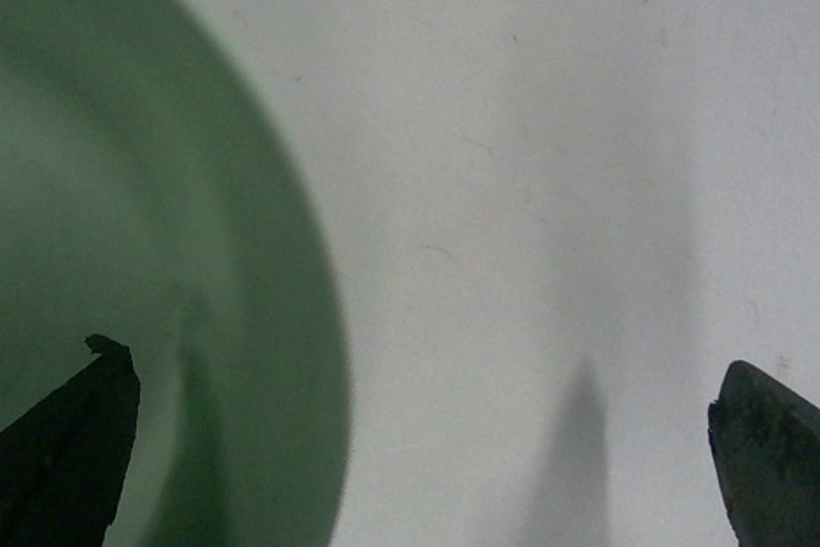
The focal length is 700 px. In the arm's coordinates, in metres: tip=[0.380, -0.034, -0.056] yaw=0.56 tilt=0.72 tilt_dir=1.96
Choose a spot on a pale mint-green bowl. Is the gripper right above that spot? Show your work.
Pale mint-green bowl: pixel (37, 165)
Spot straight below the gripper: (411, 371)
Gap right in the image ≈ -0.055 m
Gap up in the image ≈ 0.027 m
Image right, in the arm's axes = (cos(yaw), sin(yaw)) = (cos(0.56), sin(0.56)) = (0.847, 0.531)
Image up, in the arm's axes = (-sin(yaw), cos(yaw)) = (-0.531, 0.847)
Move = gap right · image right + gap up · image up = -0.055 · (0.847, 0.531) + 0.027 · (-0.531, 0.847) = (-0.061, -0.006) m
New position = tip + move = (0.380, -0.034) + (-0.061, -0.006) = (0.319, -0.040) m
Distance to move = √((-0.061)² + (-0.006)²) = 0.061 m
Lined up (within 0.02 m)? 0.061 ≥ 0.02, so no
